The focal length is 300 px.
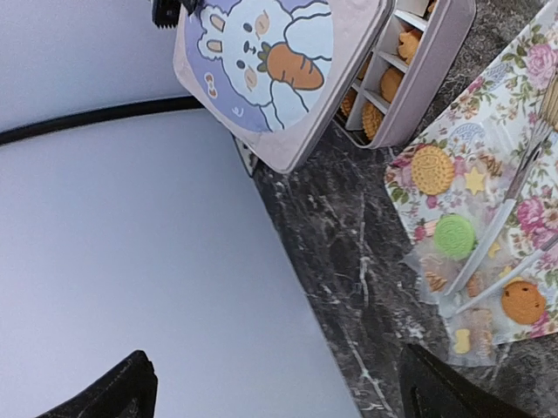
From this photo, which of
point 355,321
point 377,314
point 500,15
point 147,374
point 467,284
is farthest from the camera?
point 355,321

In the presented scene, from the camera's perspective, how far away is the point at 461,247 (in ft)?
0.783

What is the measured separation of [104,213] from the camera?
1.953ft

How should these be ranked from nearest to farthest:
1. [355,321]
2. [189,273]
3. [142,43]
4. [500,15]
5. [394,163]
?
[500,15]
[394,163]
[355,321]
[189,273]
[142,43]

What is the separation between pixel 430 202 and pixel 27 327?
27.49 inches

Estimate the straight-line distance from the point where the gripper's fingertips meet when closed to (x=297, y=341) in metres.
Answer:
0.506

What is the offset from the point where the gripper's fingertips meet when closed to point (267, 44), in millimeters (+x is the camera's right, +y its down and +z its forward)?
(-6, -172, 98)

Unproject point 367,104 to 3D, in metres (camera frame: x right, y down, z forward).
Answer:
(0.093, -0.103, 0.268)

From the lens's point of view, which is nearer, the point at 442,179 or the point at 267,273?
the point at 442,179

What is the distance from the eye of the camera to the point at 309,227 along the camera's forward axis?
511 millimetres

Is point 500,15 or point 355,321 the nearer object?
point 500,15

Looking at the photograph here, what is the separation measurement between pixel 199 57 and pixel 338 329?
460 millimetres

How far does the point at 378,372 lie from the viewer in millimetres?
398

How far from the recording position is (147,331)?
0.494 metres

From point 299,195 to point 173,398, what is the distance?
430 mm

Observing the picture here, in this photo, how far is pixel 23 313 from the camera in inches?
16.88

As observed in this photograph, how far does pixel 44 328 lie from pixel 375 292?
1.955 ft

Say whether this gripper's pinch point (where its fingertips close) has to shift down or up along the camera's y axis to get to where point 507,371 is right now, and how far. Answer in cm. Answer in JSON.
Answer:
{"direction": "down", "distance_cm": 10.7}

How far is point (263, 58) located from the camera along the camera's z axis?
0.200 metres

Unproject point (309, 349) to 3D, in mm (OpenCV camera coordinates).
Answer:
(76, 277, 547)

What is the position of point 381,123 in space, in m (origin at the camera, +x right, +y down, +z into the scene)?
(0.097, -0.077, 0.246)

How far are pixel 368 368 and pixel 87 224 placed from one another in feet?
2.045

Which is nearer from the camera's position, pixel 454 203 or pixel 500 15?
pixel 500 15

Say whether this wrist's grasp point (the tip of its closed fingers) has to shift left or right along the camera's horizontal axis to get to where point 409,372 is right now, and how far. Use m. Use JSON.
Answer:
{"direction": "right", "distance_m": 0.044}

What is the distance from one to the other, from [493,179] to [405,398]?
8.10 inches

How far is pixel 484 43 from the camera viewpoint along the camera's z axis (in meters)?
0.178

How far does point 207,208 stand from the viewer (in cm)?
67.1
